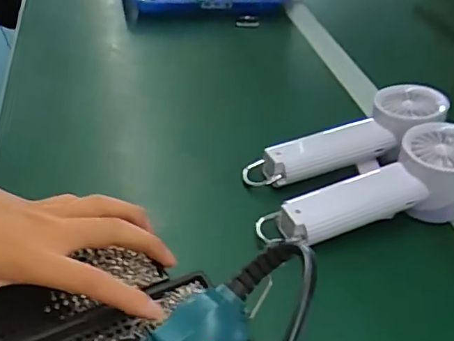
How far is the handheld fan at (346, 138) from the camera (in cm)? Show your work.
Opposite edges: (251, 186), (437, 90)
True size ≈ 18.7 cm
Size in the image = √((437 - 251)² + (186 - 90)²) = 209 px
Focal length ≈ 510 px
Depth = focal length · true size / size in the image = 510 · 18.7 / 209 = 45.6 cm
